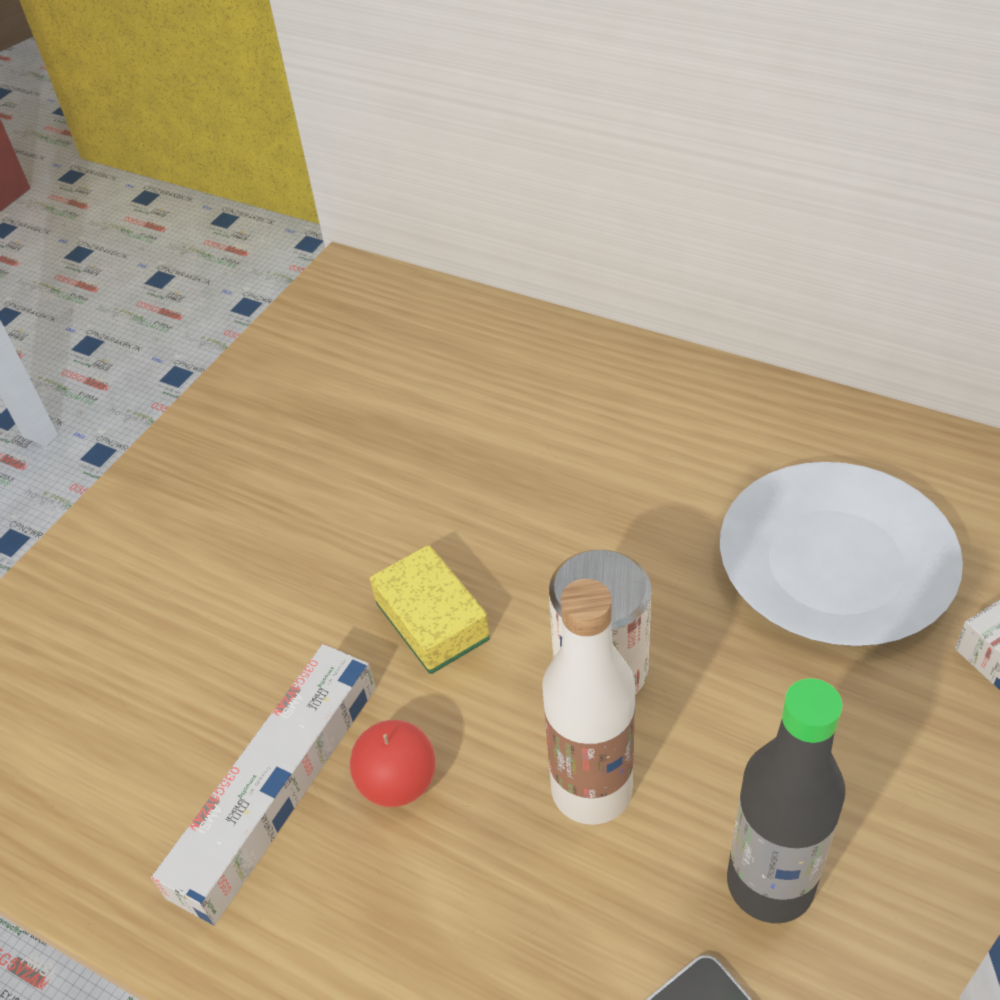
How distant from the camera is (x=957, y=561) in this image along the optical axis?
3.111ft

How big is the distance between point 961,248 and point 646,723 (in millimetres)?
467

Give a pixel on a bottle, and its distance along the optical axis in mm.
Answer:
(788, 808), 677 mm

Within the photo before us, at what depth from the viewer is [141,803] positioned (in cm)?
88.1

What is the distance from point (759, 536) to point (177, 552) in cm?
51.0

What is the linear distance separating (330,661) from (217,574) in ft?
0.57

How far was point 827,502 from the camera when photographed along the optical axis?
40.05 inches

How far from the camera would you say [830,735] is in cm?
63.7

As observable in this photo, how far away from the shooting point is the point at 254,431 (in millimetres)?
1138

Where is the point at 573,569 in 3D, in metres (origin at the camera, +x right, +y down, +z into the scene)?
(0.054, 0.051, 0.859)

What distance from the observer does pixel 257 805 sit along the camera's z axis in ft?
2.73

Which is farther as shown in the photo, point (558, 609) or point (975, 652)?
point (975, 652)

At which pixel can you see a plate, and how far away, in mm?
(841, 553), 983 mm

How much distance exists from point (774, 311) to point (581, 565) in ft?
1.26

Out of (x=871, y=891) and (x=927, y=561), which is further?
(x=927, y=561)

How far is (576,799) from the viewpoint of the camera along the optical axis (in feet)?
2.69

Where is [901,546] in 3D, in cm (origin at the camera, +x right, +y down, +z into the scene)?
(33.6, 3.9, 98.2)

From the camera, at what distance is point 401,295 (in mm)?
1261

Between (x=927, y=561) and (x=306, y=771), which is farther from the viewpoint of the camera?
(x=927, y=561)
